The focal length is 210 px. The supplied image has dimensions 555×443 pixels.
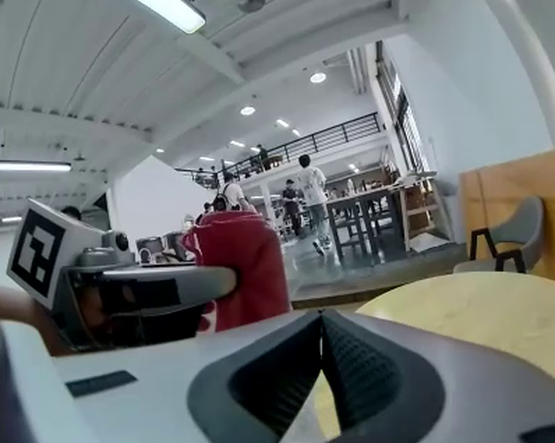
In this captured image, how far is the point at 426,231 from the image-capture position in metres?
2.38

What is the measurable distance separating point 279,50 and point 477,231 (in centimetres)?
257.9

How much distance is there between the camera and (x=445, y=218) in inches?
67.62

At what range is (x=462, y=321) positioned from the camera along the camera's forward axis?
1.039 feet

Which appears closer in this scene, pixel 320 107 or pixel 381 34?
pixel 381 34

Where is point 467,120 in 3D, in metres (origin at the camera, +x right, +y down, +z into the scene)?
(1.443, -0.782, 1.096)

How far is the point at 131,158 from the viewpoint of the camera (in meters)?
3.42

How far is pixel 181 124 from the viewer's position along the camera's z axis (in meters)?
2.74

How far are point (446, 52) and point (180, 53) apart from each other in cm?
247.6

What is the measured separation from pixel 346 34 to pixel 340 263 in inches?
105.72

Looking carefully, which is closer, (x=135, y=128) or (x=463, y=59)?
(x=463, y=59)

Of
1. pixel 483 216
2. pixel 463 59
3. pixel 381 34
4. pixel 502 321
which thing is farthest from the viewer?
pixel 381 34

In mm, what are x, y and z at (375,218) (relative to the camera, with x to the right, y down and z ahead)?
(1219, -34, 2421)

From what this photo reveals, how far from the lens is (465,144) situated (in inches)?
49.23

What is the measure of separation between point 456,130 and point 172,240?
16.097ft

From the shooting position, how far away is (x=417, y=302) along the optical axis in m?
0.45

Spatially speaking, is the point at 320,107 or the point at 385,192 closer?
the point at 385,192

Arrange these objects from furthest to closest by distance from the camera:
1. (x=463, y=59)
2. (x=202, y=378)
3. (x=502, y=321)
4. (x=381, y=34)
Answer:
(x=381, y=34) > (x=463, y=59) > (x=502, y=321) > (x=202, y=378)

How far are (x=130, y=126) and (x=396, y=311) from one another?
150.12 inches

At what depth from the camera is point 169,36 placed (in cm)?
139.1

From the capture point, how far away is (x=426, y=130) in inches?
83.32

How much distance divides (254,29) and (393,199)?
2401 millimetres

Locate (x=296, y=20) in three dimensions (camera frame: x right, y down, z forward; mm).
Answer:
(95, -2022, 1589)
